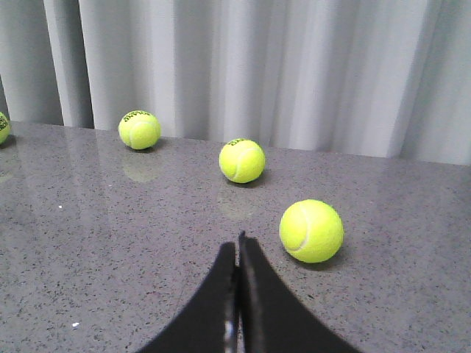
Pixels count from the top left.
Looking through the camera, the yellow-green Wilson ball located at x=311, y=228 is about 14 in away.
